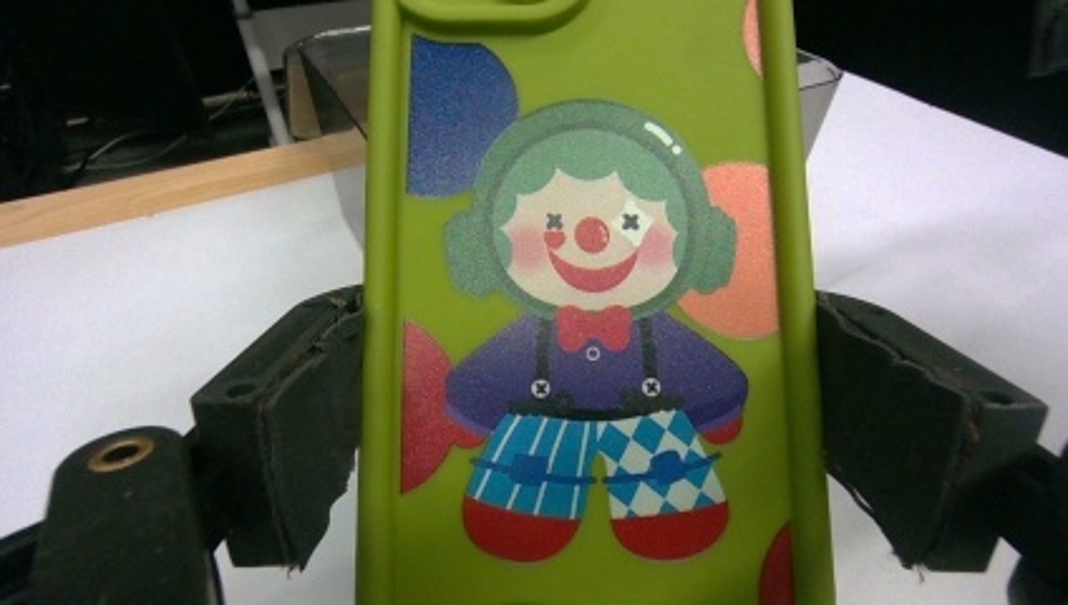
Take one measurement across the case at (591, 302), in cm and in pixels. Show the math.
Actual size ≈ 6.8 cm
Edges: (366, 302), (812, 302)
Size in the image = 812 − 366 = 446 px
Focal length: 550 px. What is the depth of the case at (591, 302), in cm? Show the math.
Depth = focal length × actual size ÷ size in the image = 550 × 6.8 ÷ 446 = 8.4 cm
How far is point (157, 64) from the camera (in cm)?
133.9
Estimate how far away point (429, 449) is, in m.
0.083
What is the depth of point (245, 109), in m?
1.630
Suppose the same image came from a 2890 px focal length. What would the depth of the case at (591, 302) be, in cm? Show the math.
Depth = focal length × actual size ÷ size in the image = 2890 × 6.8 ÷ 446 = 44.1 cm
